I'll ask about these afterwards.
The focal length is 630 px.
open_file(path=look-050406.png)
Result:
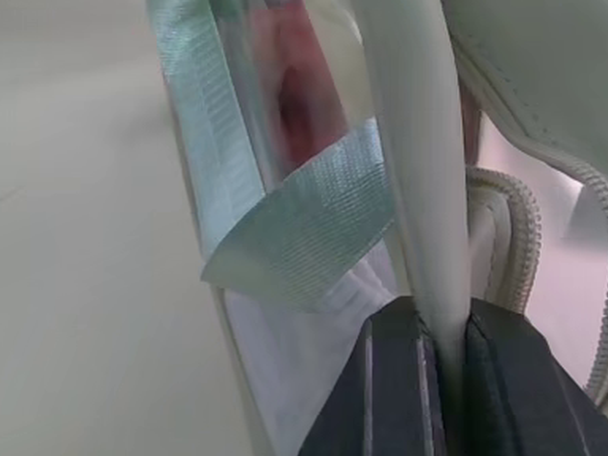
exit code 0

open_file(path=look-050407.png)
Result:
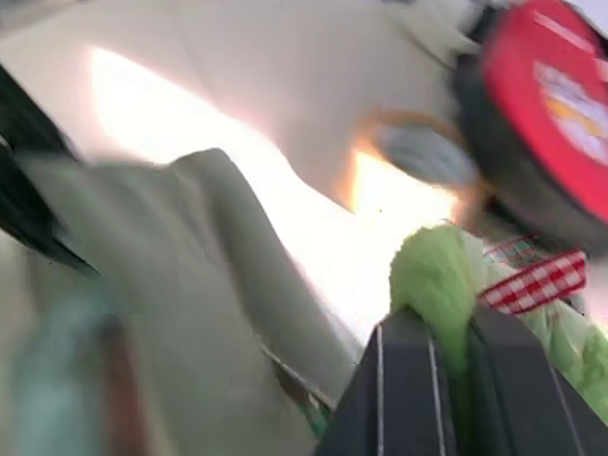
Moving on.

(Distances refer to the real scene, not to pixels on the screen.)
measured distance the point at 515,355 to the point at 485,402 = 0.9 cm
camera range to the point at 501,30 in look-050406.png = 12.8 cm
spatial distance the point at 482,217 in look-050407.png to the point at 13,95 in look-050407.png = 37.1 cm
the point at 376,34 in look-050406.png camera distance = 9.6 cm
